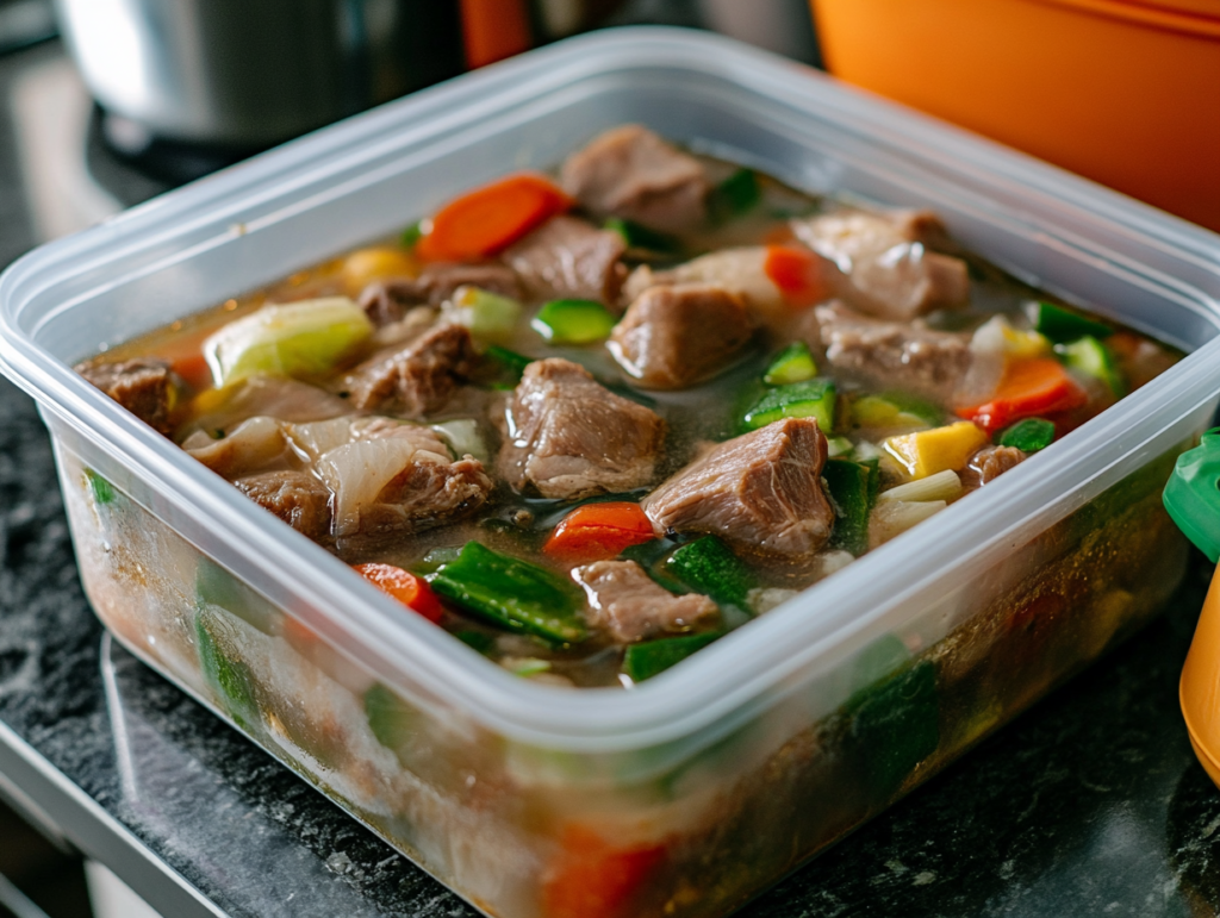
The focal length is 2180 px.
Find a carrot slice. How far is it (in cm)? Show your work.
Pixel: (492, 217)
Edge pixels: (416, 251), (559, 188)
Apparent span = sqrt((559 - 416)**2 + (251 - 188)**2) = 156 px
Real span ~ 4.4 cm
Distance = focal length * real span / apparent span = 2180 * 4.4 / 156 = 61.5 cm
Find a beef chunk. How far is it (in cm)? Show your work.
Pixel: (754, 492)
Edge pixels: (645, 511), (820, 479)
Apparent span = sqrt((820 - 645)**2 + (511 - 479)**2) = 178 px
Real span ~ 4.0 cm
Distance = focal length * real span / apparent span = 2180 * 4.0 / 178 = 49.0 cm
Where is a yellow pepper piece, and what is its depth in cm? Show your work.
Pixel: (935, 449)
Edge pixels: (891, 455), (985, 439)
Apparent span = sqrt((985 - 891)**2 + (455 - 439)**2) = 95 px
Real span ~ 2.3 cm
Distance = focal length * real span / apparent span = 2180 * 2.3 / 95 = 52.8 cm
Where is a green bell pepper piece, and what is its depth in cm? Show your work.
Pixel: (512, 594)
Edge pixels: (441, 566), (583, 623)
Apparent span = sqrt((583 - 441)**2 + (623 - 566)**2) = 153 px
Real span ~ 3.3 cm
Distance = focal length * real span / apparent span = 2180 * 3.3 / 153 = 47.0 cm
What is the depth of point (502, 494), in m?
0.506
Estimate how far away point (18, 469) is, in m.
0.588
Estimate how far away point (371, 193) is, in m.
0.603
